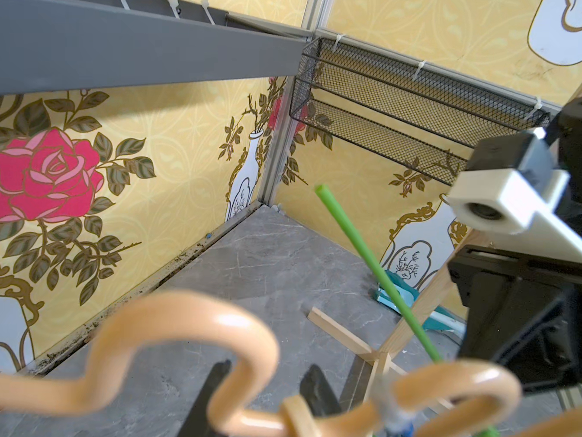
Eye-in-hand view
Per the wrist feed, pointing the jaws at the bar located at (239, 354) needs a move up.
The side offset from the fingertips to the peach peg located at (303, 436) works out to nine millimetres to the right.
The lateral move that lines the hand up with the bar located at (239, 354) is five millimetres to the left.
